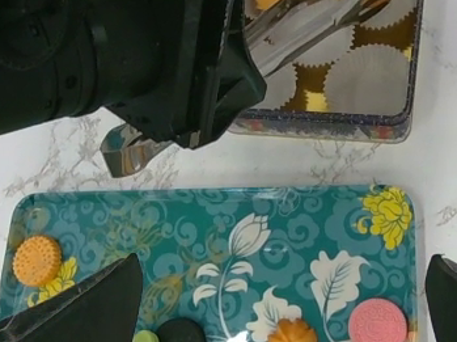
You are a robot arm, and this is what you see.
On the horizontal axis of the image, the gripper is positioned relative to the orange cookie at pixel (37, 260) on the right.
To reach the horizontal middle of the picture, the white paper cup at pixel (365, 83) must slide left.
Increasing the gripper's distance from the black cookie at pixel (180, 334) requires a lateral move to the right.
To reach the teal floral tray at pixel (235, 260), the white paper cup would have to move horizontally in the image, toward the left.
